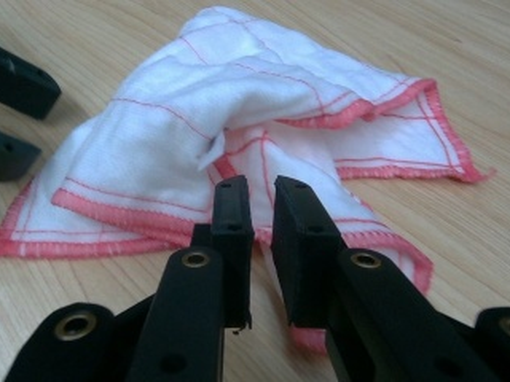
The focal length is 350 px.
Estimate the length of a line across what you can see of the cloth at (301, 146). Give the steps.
Physical span ~ 19.4 cm
Edges: (77, 128), (471, 161)
Span in pixels = sqrt((471 - 77)**2 + (161 - 128)**2) = 395 px
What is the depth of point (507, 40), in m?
0.250
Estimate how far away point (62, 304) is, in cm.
13.4
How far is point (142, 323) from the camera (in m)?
0.065
